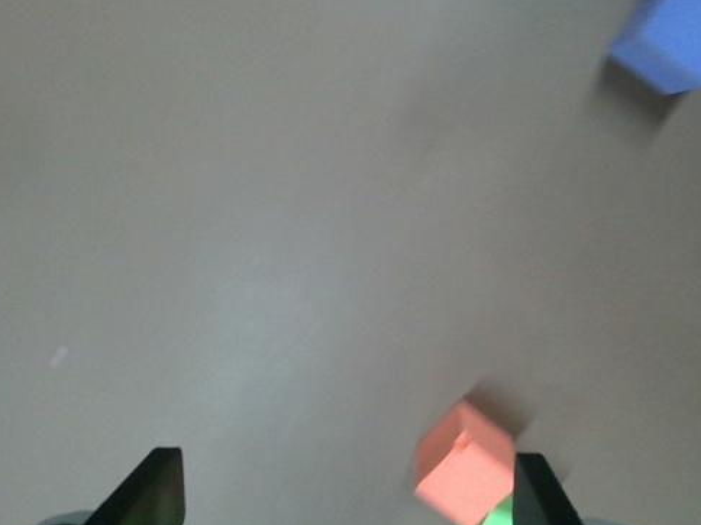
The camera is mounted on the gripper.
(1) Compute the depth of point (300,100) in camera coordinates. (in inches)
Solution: 17.1 inches
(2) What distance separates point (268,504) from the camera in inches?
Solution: 20.6 inches
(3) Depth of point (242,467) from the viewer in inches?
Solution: 20.4 inches
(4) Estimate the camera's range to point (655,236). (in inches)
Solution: 16.9 inches
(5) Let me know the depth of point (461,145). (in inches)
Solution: 16.9 inches
